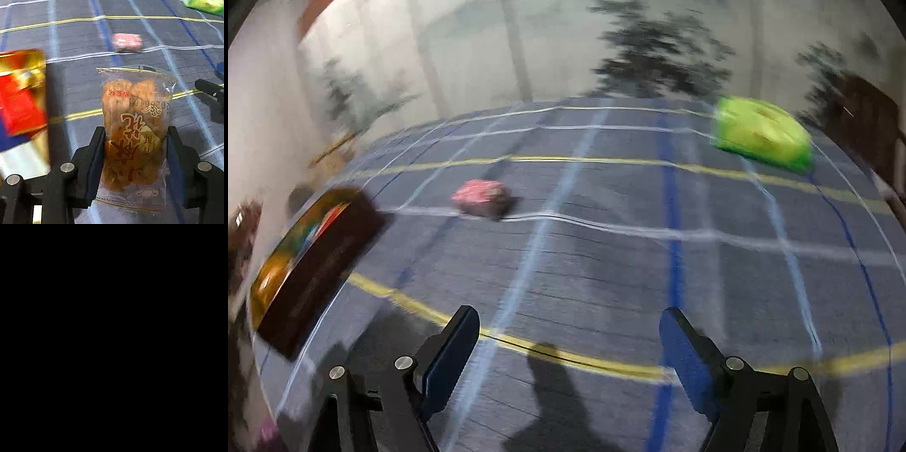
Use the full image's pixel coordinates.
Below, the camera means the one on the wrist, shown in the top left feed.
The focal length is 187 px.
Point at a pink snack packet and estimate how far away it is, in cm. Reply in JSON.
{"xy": [127, 42], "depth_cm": 32.5}
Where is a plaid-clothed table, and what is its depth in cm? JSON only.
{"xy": [65, 24], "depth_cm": 35.4}
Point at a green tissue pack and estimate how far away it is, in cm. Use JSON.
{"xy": [202, 0], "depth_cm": 49.3}
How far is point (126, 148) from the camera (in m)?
0.101
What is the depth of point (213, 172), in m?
0.068
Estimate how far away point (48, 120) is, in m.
0.234
